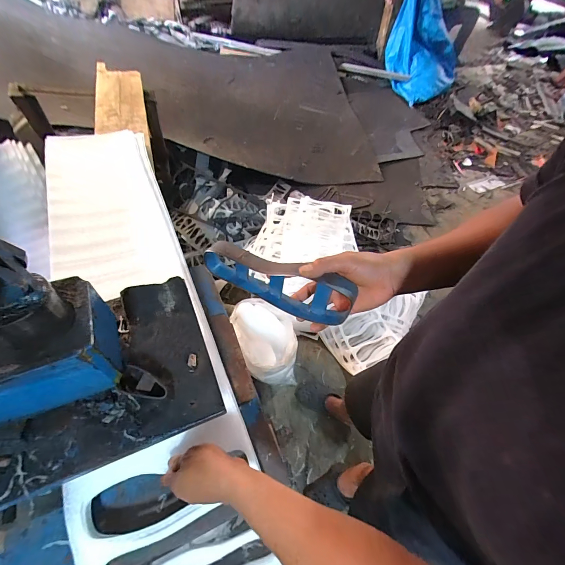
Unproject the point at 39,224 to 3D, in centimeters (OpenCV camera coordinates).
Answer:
(-113.0, -26.8, 138.9)

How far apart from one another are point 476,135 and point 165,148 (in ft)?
7.423

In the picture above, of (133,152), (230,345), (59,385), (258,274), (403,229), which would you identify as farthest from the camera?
(403,229)

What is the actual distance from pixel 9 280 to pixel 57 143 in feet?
2.973

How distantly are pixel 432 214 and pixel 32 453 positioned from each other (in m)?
2.063

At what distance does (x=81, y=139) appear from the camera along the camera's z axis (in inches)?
36.85

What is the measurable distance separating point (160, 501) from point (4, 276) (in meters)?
0.411

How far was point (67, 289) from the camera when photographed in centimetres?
34.9

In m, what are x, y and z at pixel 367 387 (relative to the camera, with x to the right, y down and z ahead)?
(0.231, 0.287, 0.809)

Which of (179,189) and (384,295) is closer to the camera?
(384,295)

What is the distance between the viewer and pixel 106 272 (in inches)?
25.58

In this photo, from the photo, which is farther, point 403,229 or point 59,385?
point 403,229

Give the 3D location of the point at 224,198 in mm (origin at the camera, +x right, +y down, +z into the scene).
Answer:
(-309, -447, 1590)

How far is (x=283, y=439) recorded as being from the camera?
1186 mm

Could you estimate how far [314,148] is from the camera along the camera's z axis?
205.7 cm

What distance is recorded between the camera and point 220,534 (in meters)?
0.457

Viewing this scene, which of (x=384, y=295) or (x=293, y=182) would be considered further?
(x=293, y=182)

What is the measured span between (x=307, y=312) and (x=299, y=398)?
96.4 centimetres

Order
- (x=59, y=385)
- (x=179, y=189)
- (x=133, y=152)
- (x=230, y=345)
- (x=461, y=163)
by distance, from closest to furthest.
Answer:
(x=59, y=385)
(x=230, y=345)
(x=133, y=152)
(x=179, y=189)
(x=461, y=163)

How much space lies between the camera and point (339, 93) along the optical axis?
7.415 ft

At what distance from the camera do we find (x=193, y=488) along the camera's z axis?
1.208ft

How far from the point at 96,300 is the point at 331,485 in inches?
43.30

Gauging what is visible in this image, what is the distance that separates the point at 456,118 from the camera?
2.291 m
